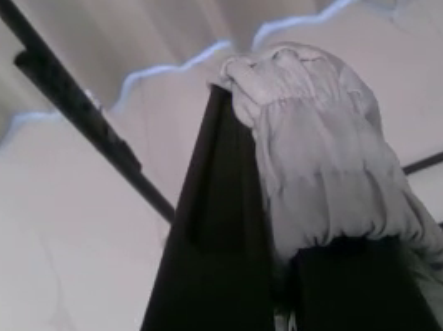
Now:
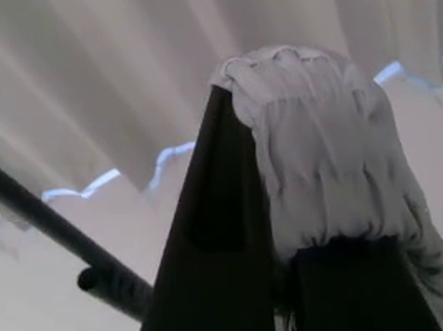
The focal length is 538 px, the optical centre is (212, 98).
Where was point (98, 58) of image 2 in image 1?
out of view
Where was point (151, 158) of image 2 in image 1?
[119, 81]
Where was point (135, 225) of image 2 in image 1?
hidden
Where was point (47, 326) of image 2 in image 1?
[13, 232]
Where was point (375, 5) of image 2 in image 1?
out of view
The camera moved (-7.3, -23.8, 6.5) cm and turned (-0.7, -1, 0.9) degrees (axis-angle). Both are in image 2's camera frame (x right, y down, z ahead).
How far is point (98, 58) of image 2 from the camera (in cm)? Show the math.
Match in image 1: out of view, so can't triangulate
Estimated depth ≈ 123.0 cm
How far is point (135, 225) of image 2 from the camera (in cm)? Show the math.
Match in image 1: hidden, so can't triangulate
Estimated depth ≈ 144.8 cm
